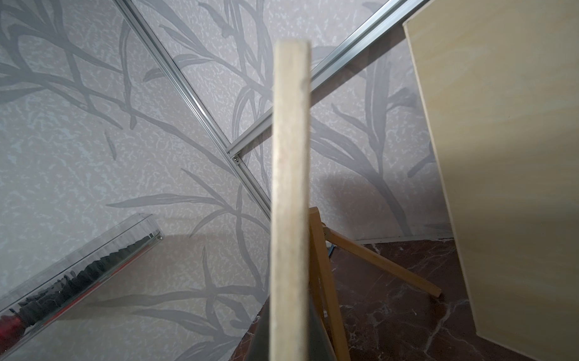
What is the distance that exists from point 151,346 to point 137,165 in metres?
0.403

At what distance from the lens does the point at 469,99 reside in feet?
0.581

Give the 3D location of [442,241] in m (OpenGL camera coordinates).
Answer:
(0.302, -0.112, -0.420)

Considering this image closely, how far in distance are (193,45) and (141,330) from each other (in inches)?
26.31

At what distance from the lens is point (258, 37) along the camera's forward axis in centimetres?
46.7

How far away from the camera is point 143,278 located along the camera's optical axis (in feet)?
1.628

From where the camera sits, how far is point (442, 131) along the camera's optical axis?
0.199 metres

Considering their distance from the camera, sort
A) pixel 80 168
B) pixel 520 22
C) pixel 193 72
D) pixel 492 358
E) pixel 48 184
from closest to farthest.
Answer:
pixel 520 22 < pixel 492 358 < pixel 48 184 < pixel 80 168 < pixel 193 72

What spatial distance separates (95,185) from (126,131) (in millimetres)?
148

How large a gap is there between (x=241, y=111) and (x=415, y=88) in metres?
0.427

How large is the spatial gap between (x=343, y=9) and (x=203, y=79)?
0.425m

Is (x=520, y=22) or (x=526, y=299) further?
(x=526, y=299)

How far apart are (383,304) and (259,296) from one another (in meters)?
0.405

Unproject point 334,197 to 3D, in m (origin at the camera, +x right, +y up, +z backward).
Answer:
(0.123, -0.043, -0.578)

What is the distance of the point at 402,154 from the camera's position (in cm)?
43.0

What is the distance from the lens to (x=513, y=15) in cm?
14.8

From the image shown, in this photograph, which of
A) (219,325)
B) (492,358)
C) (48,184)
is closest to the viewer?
(492,358)

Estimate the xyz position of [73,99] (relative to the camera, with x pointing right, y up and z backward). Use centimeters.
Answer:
(-50.8, 17.8, -49.5)

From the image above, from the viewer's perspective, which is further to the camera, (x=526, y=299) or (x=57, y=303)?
(x=57, y=303)

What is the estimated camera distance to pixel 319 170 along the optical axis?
1.843ft

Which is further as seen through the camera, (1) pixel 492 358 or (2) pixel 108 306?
(2) pixel 108 306

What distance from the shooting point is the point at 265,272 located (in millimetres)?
695

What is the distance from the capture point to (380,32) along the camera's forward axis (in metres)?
0.318
